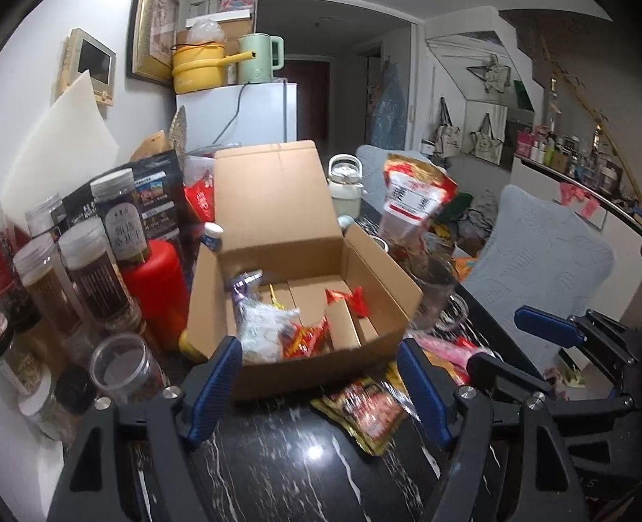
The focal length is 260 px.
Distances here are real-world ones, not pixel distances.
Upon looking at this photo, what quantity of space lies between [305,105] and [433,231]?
2.617 meters

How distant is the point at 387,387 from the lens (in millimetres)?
277

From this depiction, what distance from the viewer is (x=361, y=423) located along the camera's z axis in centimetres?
23.6

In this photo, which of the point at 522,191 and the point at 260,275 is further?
the point at 522,191

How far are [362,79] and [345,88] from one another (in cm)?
39.7

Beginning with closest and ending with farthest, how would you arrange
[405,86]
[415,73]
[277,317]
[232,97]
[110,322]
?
[110,322] → [277,317] → [232,97] → [415,73] → [405,86]

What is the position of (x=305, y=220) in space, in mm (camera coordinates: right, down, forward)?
(-29, -74, 473)

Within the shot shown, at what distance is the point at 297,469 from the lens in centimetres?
21.2

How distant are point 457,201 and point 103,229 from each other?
7.620 feet

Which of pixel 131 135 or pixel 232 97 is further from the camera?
pixel 232 97

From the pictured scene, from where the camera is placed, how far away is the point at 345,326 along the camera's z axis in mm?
337

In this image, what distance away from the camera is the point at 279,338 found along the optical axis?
0.313 meters

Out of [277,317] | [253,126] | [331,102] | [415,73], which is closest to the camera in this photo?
[277,317]

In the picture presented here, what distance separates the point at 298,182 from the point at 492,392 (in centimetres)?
48.2

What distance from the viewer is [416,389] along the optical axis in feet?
0.270

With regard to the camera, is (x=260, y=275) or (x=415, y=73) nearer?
(x=260, y=275)

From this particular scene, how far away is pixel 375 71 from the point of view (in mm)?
2387

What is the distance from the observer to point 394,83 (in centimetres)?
181.0

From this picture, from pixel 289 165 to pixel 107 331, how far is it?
1.469ft

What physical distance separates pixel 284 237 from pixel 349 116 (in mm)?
3256

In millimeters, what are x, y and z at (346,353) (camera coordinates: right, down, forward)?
(28, 101, 269)

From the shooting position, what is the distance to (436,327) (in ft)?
1.312

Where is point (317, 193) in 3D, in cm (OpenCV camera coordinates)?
(-0.6, -13.5, 50.0)
